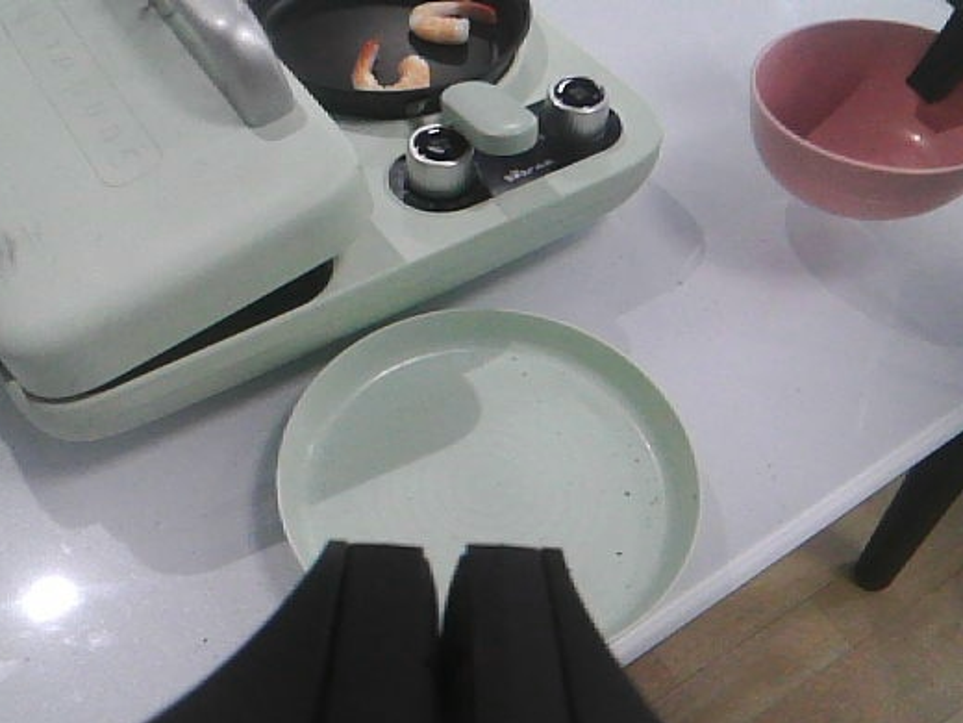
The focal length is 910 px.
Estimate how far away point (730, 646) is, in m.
1.209
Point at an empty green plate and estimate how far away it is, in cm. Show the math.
Location: (489, 464)
Opposite edges: (291, 416), (699, 505)
Apparent size = sqrt((699 - 291)^2 + (505 - 416)^2) = 418 px
Real size ≈ 18.6 cm
Distance from the camera = focal length * real size / apparent size = 910 * 18.6 / 418 = 40.5 cm
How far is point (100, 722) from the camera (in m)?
0.350
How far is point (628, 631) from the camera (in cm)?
36.1
